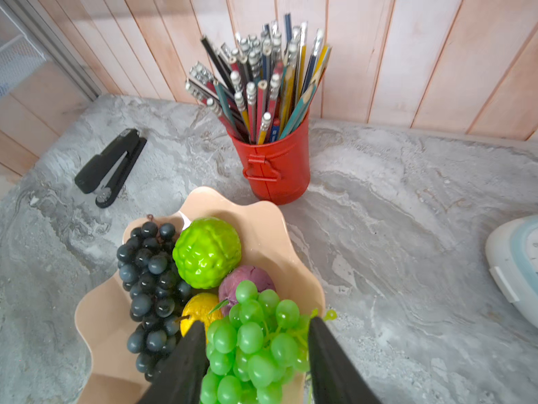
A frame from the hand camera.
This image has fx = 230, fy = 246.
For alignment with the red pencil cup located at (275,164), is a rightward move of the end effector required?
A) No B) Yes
B) Yes
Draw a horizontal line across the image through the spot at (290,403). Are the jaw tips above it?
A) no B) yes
B) yes
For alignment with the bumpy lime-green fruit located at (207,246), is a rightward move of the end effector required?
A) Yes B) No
B) No
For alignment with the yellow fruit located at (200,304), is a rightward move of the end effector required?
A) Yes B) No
B) No
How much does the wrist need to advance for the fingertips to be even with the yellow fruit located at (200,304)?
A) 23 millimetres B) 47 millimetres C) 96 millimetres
C) 96 millimetres
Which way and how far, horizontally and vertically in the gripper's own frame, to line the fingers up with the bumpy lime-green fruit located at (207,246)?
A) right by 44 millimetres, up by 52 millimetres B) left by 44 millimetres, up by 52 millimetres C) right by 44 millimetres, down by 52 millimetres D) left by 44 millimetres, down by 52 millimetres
D) left by 44 millimetres, down by 52 millimetres
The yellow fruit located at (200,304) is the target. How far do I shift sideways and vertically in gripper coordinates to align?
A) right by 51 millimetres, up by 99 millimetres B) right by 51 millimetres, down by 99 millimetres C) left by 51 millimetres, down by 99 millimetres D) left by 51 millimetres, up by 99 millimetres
C) left by 51 millimetres, down by 99 millimetres
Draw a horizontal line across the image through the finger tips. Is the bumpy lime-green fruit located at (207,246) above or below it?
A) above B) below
A) above
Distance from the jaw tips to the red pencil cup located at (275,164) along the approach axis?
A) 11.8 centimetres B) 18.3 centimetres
B) 18.3 centimetres
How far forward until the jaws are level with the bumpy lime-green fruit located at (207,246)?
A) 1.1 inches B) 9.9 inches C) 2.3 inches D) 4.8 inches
D) 4.8 inches
